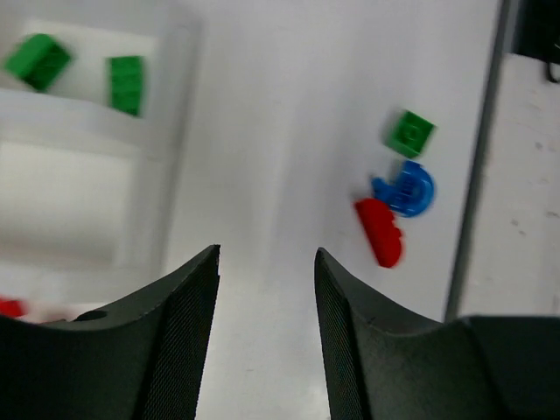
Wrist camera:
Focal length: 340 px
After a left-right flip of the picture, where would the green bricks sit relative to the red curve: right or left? Right.
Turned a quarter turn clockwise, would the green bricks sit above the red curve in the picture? Yes.
